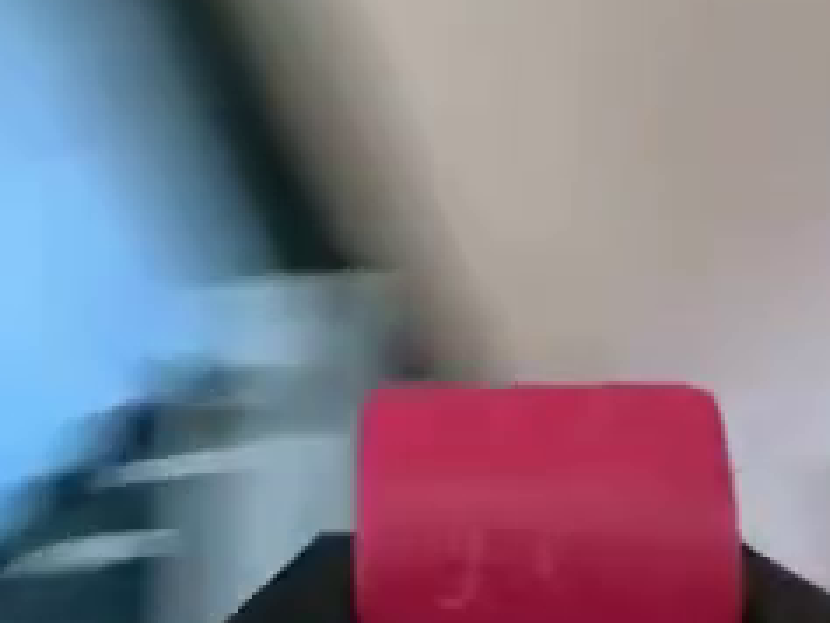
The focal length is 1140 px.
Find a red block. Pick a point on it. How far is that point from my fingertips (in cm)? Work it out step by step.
Where the fingertips would meet: pixel (538, 591), depth ~ 10.9 cm
Red block: pixel (548, 505), depth ~ 8.7 cm
Forward = object depth - fingertip depth = 8.7 - 10.9 = -2.2 cm
Right of the fingertips ~ -0.1 cm
Down from the fingertips ~ -1.0 cm
Distance = sqrt(forward**2 + right**2 + down**2) = sqrt((-2.2)**2 + (-0.1)**2 + (-1.0)**2) = 2.4 cm
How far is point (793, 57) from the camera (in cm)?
12.2
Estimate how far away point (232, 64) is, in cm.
15.1
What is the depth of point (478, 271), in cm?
15.2
